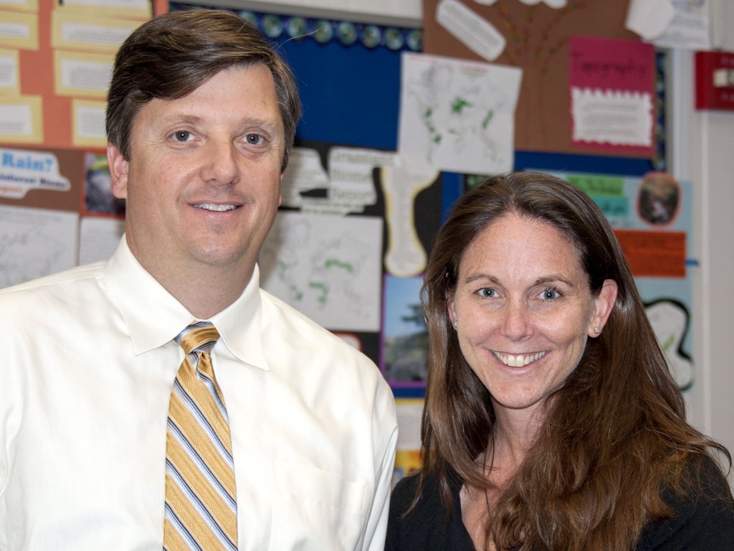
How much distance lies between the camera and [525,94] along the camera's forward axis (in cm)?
278

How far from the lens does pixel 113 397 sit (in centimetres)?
140

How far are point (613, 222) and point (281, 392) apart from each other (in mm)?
1722

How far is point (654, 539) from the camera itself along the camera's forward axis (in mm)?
1441

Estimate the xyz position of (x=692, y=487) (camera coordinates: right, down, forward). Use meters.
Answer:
(0.56, 0.37, 1.43)

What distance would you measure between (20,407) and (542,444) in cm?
96

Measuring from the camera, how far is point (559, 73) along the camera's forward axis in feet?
9.24

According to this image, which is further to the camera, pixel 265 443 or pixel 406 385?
pixel 406 385

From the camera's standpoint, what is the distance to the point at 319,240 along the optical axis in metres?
2.57

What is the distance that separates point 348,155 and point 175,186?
1181 mm

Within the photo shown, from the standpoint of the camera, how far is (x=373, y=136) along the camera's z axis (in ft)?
8.59

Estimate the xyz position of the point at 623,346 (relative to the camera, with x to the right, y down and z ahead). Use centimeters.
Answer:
(51, 14, 166)

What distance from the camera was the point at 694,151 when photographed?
9.75 feet

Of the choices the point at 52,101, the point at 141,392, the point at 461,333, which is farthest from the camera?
the point at 52,101

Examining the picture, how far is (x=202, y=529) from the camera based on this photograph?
53.2 inches

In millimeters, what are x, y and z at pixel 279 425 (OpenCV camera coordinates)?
(-164, 279, 1541)

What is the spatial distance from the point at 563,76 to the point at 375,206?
82 cm

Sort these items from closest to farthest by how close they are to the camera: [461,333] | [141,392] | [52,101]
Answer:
[141,392], [461,333], [52,101]

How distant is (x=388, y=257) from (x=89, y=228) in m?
0.91

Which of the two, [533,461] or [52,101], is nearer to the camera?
[533,461]

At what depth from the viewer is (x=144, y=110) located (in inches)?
59.1

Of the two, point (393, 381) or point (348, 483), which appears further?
point (393, 381)

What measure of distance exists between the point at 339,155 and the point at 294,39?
37 cm
